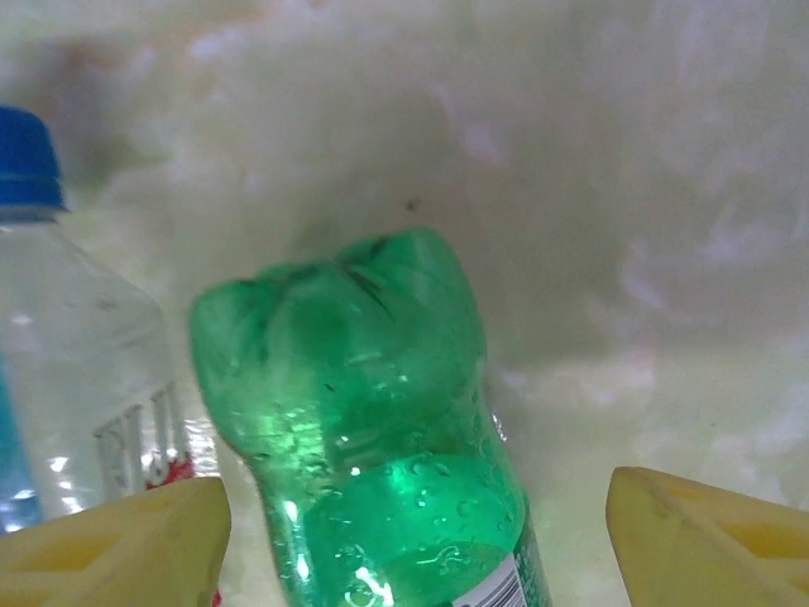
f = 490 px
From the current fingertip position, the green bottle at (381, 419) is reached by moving 0.007 m left, 0.012 m up and 0.008 m forward.
